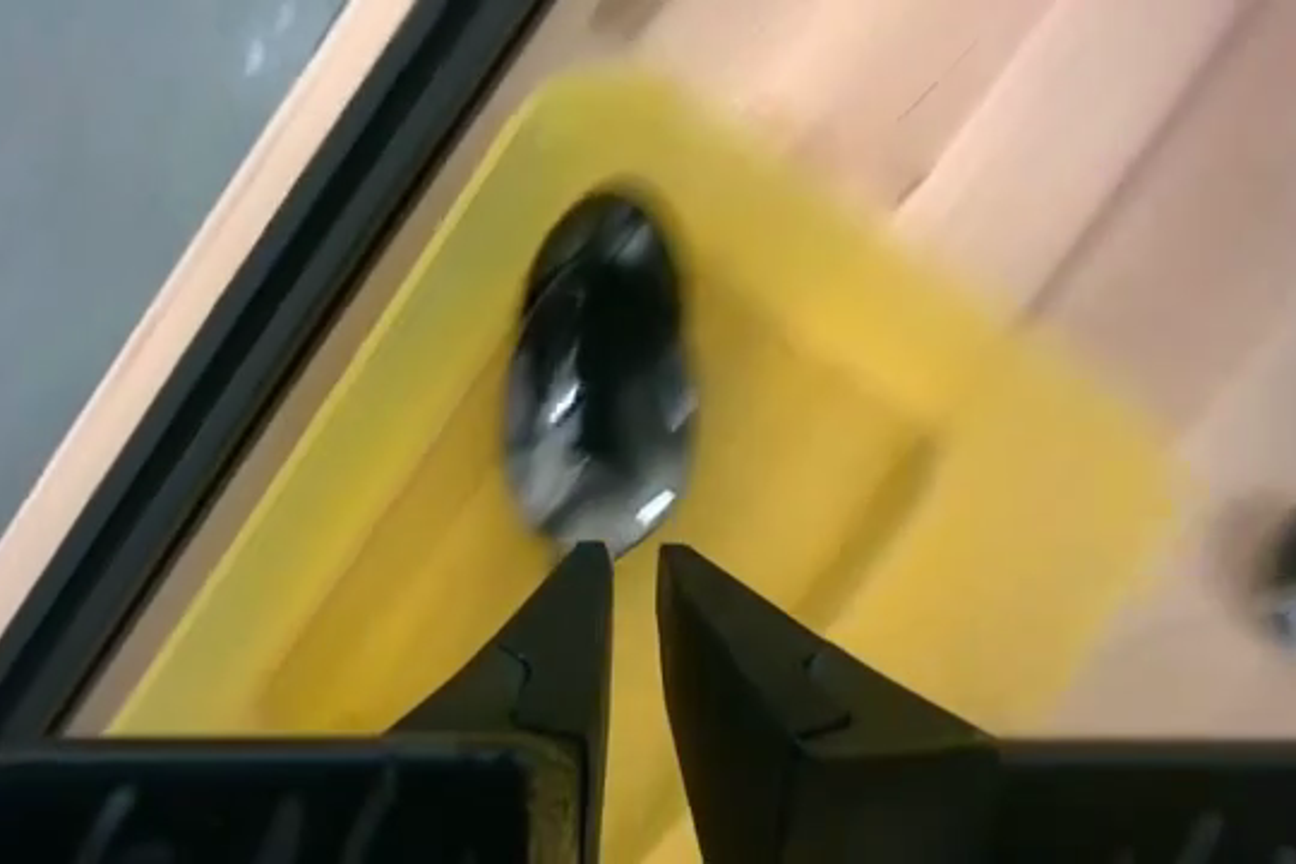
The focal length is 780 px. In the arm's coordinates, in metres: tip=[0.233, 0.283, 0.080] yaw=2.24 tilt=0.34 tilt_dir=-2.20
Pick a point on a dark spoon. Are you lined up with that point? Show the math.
Dark spoon: pixel (606, 409)
Going straight down, the gripper lands at: (638, 513)
Offset right in the picture ≈ -0.007 m
Offset up in the picture ≈ 0.025 m
Picture right, in the arm's axes = (cos(yaw), sin(yaw)) = (cos(2.24), sin(2.24)) = (-0.620, 0.784)
Picture up, in the arm's axes = (-sin(yaw), cos(yaw)) = (-0.784, -0.620)
Move = offset right × picture right + offset up × picture up = -0.007 × (-0.620, 0.784) + 0.025 × (-0.784, -0.620) = (-0.015, -0.021) m
Target = tip + move = (0.233, 0.283) + (-0.015, -0.021) = (0.218, 0.262) m
Distance to move = √((-0.015)² + (-0.021)²) = 0.026 m
Lined up (within 0.02 m)? 0.026 ≥ 0.02, so no
